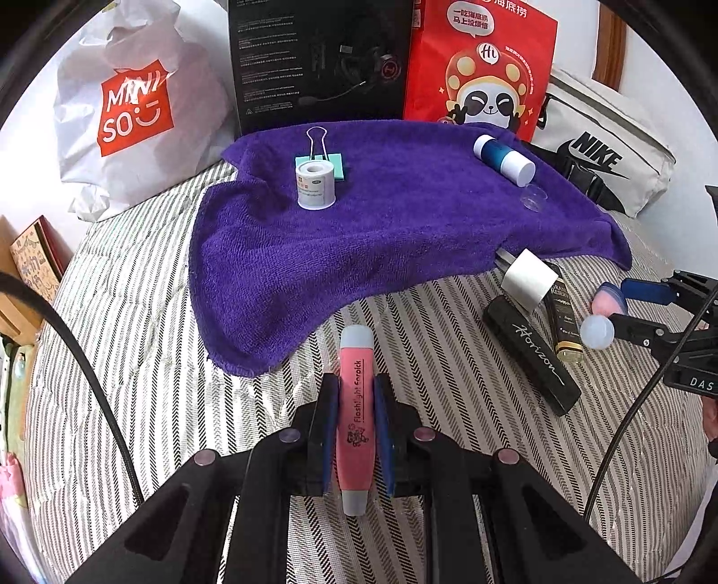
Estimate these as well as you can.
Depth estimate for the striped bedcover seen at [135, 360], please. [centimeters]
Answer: 12.8 cm
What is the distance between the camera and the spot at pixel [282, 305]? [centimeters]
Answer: 12.9 cm
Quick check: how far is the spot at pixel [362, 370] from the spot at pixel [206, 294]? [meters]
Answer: 0.083 m
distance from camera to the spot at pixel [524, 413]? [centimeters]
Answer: 11.6 cm
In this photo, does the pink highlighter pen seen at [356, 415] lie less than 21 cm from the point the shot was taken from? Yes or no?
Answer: yes
